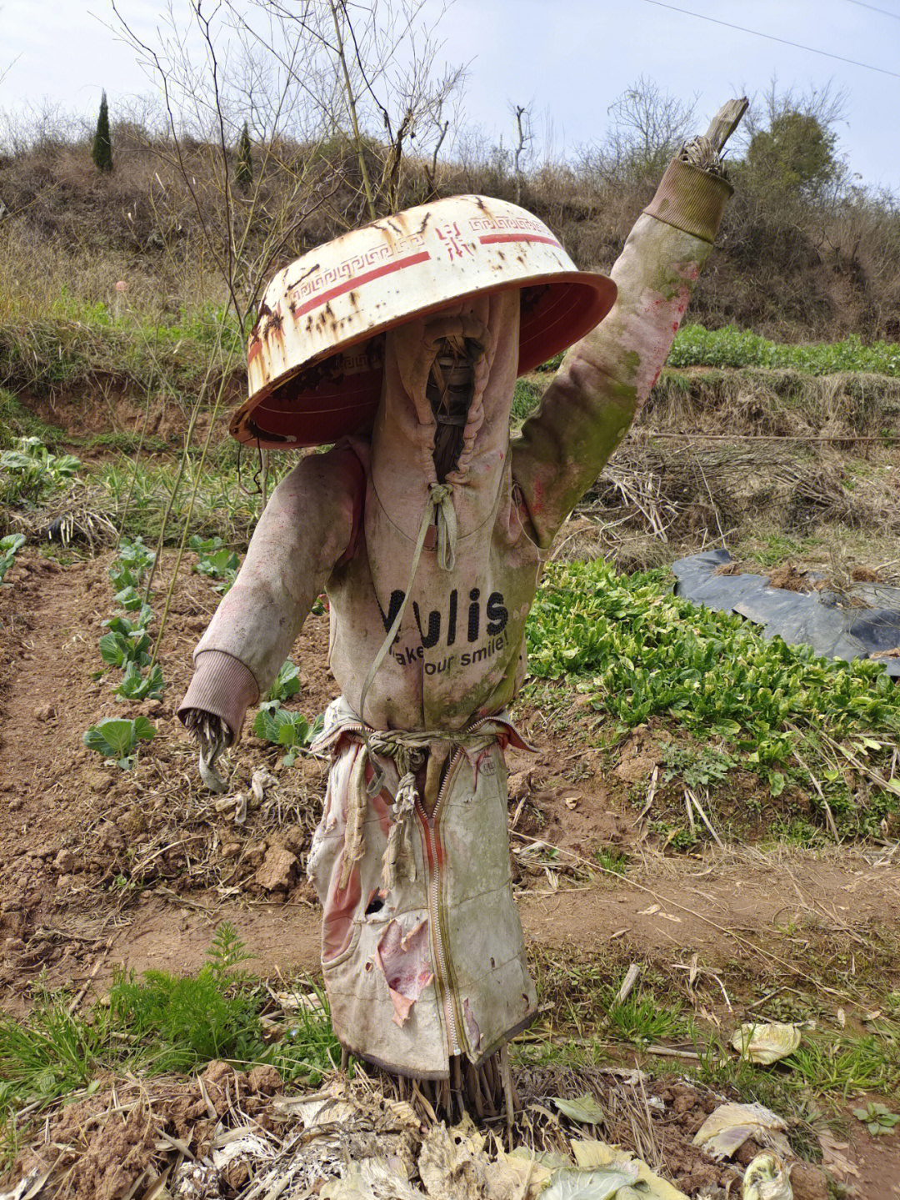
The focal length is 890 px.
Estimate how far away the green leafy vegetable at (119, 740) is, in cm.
402.3
